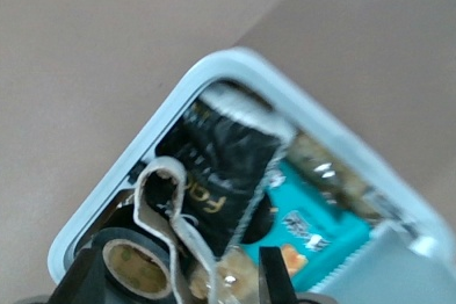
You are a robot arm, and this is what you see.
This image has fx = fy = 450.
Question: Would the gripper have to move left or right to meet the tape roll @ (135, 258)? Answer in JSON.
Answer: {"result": "left"}

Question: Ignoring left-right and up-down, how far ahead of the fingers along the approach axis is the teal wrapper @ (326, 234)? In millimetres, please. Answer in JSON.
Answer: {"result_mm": 60}

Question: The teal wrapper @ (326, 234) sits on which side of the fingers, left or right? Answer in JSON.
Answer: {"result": "right"}

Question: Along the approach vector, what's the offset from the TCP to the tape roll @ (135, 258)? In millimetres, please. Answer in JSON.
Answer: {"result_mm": 62}

